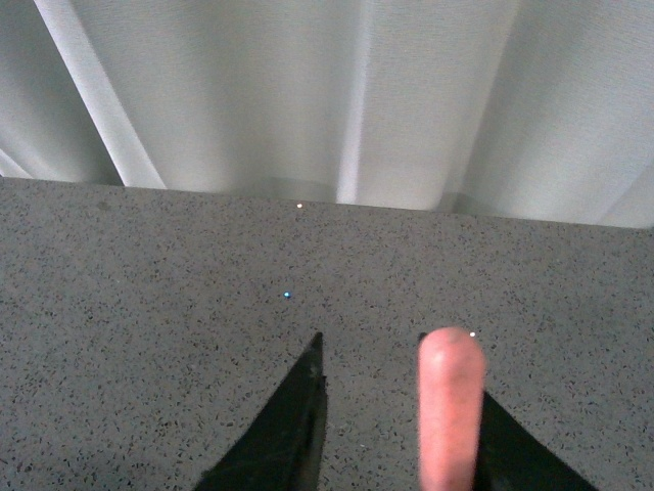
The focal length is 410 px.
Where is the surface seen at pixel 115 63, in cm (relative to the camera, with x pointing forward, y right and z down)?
(26.2, -13.8, -12.1)

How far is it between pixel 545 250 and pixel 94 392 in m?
0.345

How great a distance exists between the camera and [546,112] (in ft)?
0.913

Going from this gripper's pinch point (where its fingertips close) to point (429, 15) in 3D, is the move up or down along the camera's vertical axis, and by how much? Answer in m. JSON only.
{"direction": "up", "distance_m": 0.152}

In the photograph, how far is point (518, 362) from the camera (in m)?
0.271

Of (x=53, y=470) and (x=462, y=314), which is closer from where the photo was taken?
(x=53, y=470)

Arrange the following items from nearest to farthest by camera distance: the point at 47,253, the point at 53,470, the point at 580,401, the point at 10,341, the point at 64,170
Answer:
the point at 53,470, the point at 580,401, the point at 10,341, the point at 47,253, the point at 64,170

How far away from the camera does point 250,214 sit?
351 mm

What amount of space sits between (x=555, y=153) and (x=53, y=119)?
1.312 feet

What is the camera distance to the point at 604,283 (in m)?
0.309

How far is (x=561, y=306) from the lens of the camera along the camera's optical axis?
0.297 m

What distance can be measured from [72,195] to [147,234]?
94 mm

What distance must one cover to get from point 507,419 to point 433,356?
0.019m

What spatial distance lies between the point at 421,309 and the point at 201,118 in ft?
0.718

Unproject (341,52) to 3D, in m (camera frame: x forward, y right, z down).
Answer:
(0.259, 0.009, -0.127)

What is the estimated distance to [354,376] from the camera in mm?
264

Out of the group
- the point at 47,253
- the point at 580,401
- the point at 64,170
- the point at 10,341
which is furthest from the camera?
the point at 64,170

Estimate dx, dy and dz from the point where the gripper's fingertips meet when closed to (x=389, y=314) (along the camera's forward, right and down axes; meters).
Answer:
(0.192, 0.037, 0.023)

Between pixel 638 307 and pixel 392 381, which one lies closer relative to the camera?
pixel 392 381

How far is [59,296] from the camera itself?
30.2 cm

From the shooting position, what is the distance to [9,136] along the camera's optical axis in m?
0.338

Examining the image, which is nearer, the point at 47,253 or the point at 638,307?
the point at 638,307

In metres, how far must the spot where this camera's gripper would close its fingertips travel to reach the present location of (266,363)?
0.184

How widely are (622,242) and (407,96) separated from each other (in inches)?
8.84

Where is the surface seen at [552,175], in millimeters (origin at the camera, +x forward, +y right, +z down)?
(314, 174, -58)

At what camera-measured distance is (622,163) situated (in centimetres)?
28.6

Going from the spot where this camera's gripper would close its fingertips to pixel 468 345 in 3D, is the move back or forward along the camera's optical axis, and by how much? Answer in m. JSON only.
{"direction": "back", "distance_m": 0.036}
